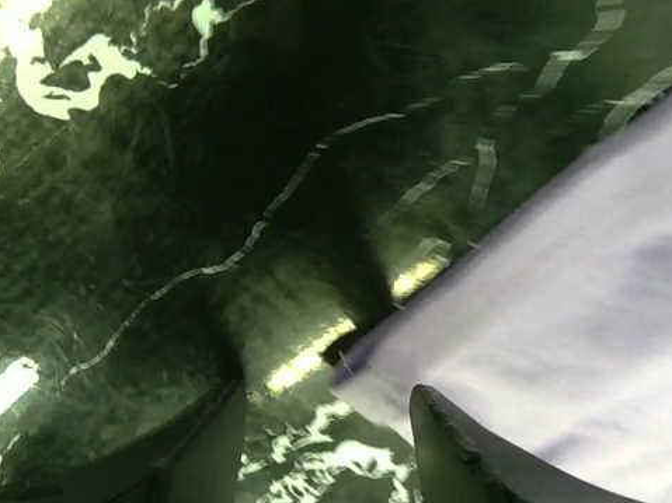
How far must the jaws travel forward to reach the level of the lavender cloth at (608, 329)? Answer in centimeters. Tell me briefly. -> 2.5 cm ahead.
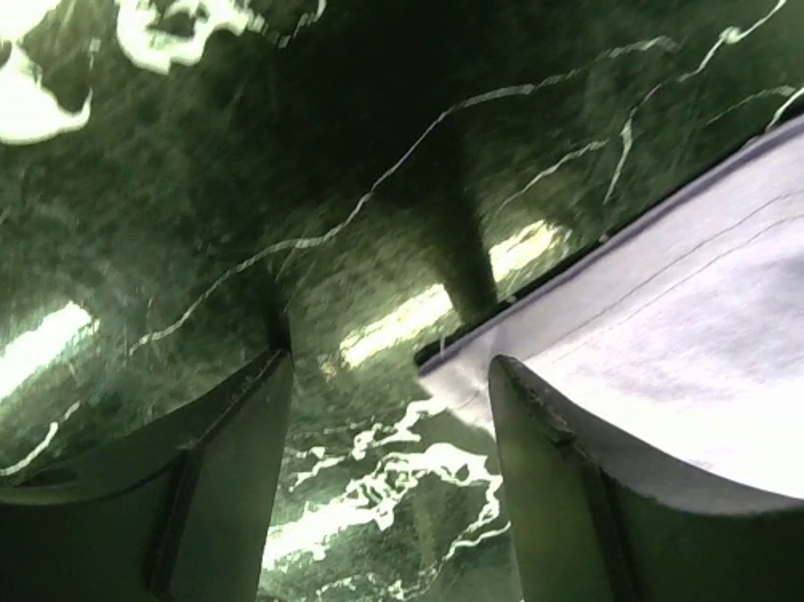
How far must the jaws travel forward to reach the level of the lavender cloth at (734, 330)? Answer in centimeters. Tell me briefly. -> 1.4 cm ahead.
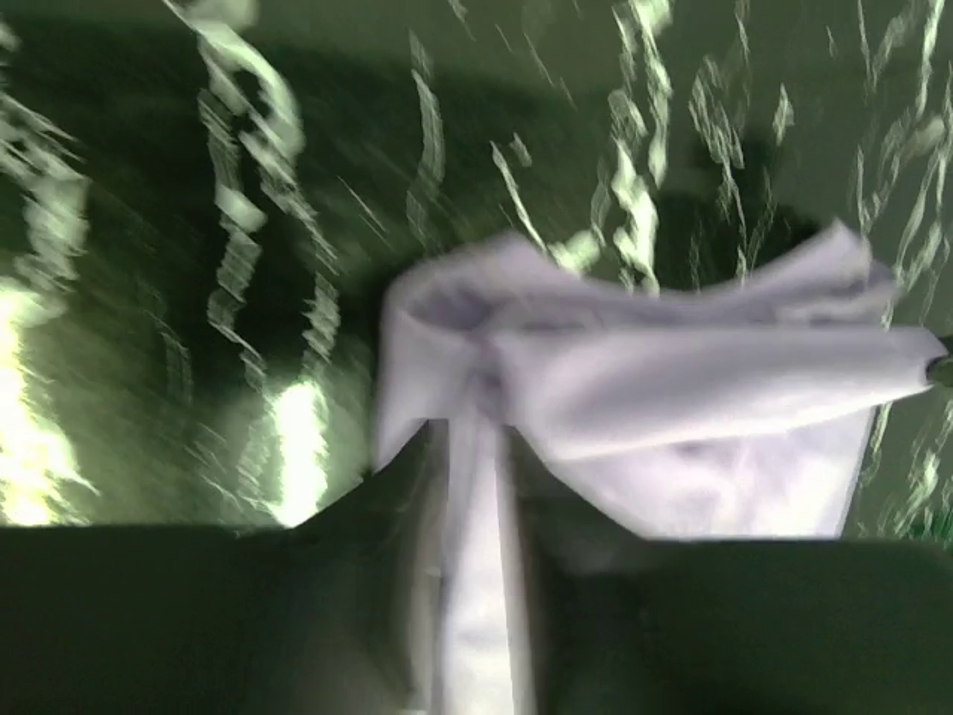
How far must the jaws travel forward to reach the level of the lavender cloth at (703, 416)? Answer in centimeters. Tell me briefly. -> 4.0 cm ahead.
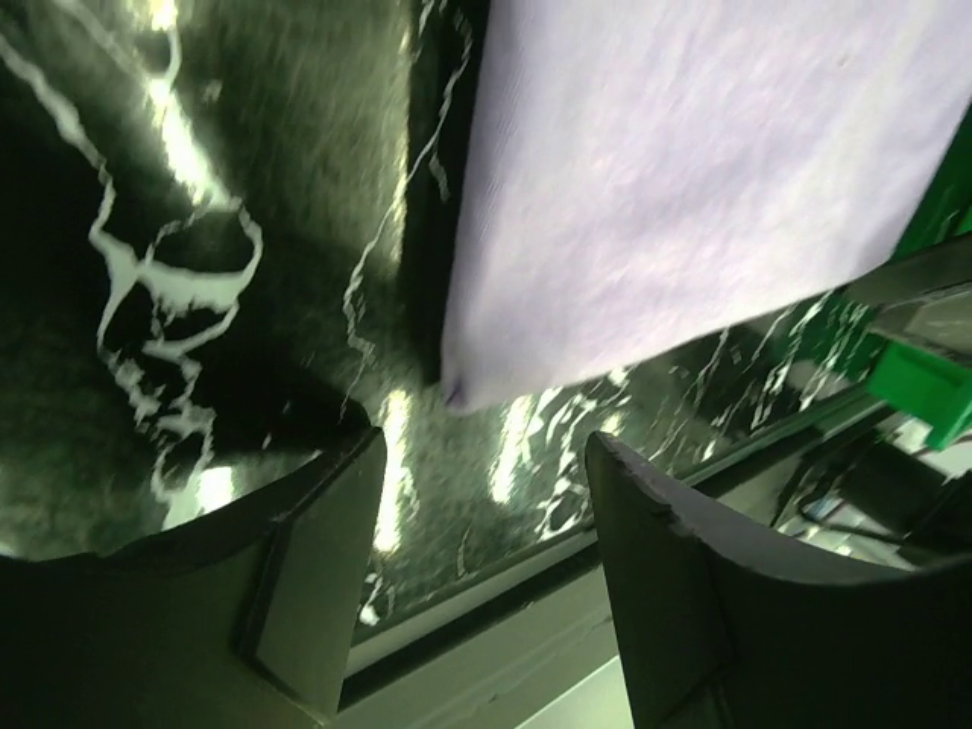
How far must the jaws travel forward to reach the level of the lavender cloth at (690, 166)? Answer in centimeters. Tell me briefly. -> 5.5 cm ahead.
